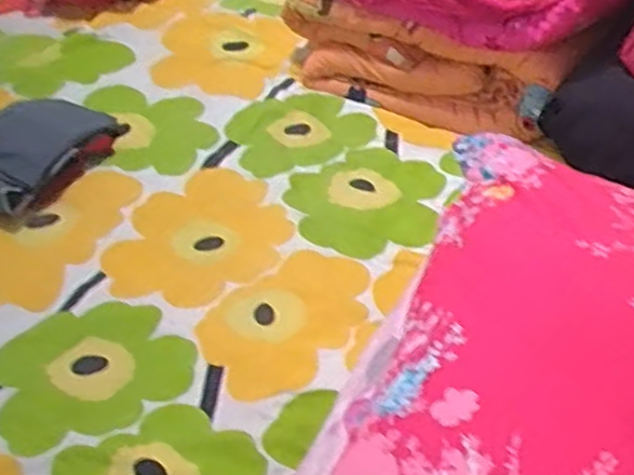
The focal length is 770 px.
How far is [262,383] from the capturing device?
3.564ft

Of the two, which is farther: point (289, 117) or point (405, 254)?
point (289, 117)

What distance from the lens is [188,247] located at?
4.139 ft

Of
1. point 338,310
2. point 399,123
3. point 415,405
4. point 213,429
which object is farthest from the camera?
point 399,123

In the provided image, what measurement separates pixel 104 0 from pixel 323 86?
2.004 ft

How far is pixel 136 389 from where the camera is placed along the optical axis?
1.075 metres

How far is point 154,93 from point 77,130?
0.191 metres

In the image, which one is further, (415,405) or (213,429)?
(213,429)

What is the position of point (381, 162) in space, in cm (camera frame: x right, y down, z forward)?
(11.5, -13.3, 136.6)

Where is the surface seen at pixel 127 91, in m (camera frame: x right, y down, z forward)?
(-0.391, -0.303, 1.586)

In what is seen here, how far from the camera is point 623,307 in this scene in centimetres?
73.9

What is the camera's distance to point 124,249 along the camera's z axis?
125.8cm

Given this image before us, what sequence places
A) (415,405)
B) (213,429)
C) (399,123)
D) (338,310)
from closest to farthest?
(415,405)
(213,429)
(338,310)
(399,123)

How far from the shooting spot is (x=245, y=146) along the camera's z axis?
142.5 centimetres

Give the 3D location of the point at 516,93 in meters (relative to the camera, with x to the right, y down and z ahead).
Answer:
(0.348, -0.251, 1.339)

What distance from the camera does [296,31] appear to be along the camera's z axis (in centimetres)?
152.0

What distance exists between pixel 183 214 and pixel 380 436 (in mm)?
678

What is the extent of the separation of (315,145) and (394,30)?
0.250 meters

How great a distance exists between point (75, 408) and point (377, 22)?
0.841 meters

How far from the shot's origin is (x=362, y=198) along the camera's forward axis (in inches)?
52.14

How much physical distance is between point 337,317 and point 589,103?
1.728 ft

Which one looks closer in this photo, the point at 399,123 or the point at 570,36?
the point at 570,36

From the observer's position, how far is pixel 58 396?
107.9 centimetres
